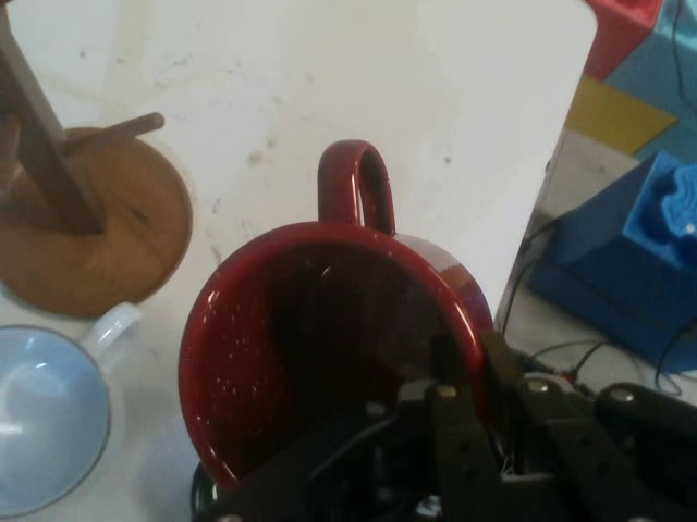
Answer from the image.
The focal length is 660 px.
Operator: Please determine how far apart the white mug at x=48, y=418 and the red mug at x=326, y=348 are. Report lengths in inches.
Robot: Somewhere around 12.2 in.
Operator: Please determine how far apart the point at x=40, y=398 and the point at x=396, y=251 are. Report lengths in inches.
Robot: Somewhere around 15.0 in.
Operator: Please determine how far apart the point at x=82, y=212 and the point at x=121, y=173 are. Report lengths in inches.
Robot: Somewhere around 3.0 in.
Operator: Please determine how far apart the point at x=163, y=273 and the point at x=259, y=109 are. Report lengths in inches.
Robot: Somewhere around 6.6 in.
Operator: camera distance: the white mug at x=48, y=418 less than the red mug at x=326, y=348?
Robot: Nope.
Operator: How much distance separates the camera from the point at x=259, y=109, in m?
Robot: Depth: 0.569 m.
